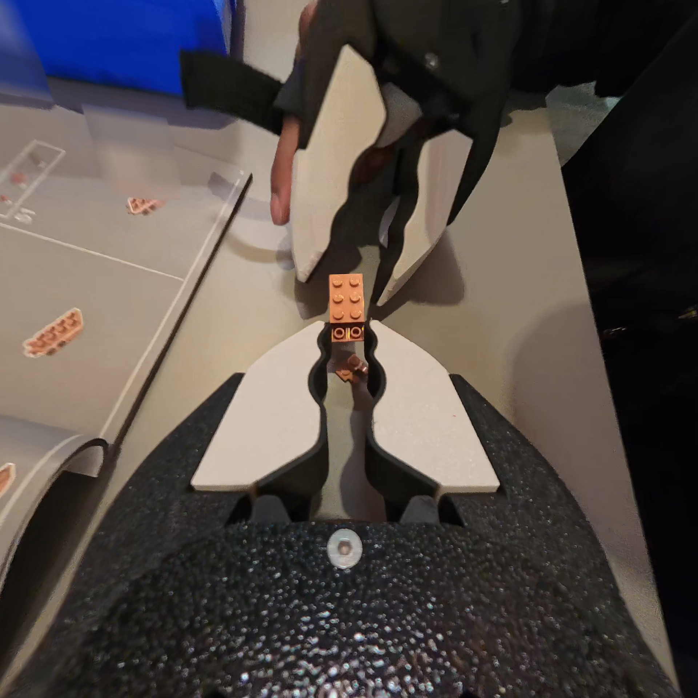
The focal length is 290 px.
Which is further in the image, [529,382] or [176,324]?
[529,382]

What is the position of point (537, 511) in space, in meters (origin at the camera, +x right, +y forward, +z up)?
(0.037, 0.058, -0.032)

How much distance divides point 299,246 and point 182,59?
0.105 m

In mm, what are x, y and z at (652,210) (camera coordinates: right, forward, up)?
(204, 197, 93)

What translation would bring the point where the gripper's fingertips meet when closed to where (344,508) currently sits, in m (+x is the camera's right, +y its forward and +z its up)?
(-0.002, 0.004, -0.090)

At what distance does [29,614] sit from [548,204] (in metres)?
0.397

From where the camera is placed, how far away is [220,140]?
0.682 feet

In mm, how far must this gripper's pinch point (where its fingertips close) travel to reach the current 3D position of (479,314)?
108

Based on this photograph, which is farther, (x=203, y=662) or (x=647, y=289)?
(x=647, y=289)

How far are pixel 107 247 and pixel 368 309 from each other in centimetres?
15.3

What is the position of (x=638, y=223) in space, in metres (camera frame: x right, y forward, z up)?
(0.202, 0.204, 0.087)

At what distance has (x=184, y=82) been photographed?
14.4cm

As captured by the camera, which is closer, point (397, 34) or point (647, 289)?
point (397, 34)

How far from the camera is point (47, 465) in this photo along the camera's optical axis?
0.104 metres

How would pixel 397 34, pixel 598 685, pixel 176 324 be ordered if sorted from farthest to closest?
pixel 176 324, pixel 397 34, pixel 598 685

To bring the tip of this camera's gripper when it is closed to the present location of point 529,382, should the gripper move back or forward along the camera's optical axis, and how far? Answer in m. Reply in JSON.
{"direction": "forward", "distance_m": 0.047}

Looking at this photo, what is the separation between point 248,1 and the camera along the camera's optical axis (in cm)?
26.5

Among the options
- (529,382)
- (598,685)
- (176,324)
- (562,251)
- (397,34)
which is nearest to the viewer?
(598,685)

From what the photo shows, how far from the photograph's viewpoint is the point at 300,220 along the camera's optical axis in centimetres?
13.4

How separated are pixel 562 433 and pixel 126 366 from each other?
250 mm

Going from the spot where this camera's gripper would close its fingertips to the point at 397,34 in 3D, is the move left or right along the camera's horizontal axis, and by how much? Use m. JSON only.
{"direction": "right", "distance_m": 0.020}

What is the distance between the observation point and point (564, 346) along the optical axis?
205 mm

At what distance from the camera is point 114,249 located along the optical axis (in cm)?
16.5

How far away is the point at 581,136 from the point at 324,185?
225.0cm

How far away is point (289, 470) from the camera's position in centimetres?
6.6

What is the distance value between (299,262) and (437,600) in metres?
0.133

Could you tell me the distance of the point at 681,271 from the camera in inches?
6.96
